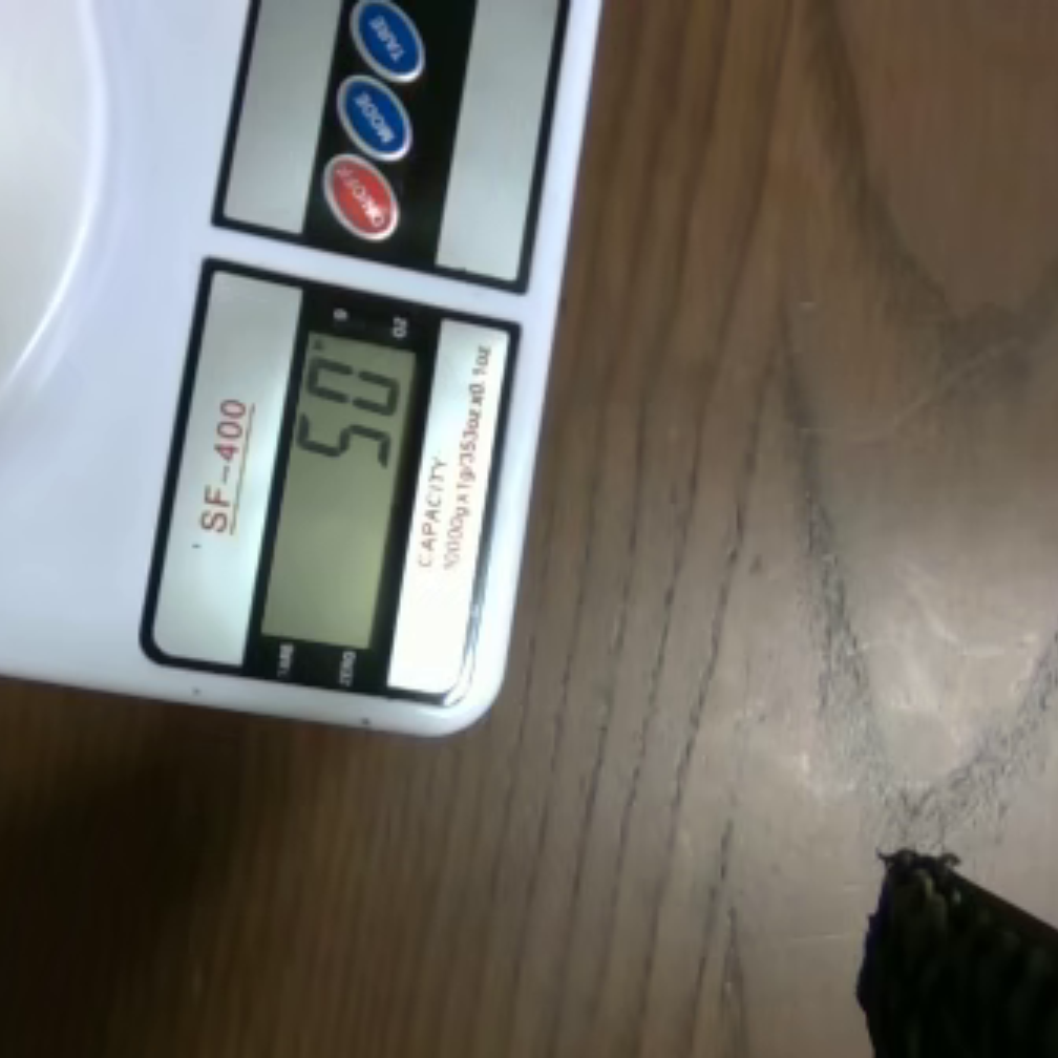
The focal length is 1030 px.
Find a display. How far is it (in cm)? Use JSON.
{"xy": [351, 414], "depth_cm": 17.5}
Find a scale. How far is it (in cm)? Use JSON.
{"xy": [127, 455], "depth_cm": 16.7}
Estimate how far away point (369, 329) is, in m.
0.176
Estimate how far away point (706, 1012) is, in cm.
19.3
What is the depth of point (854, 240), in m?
0.207
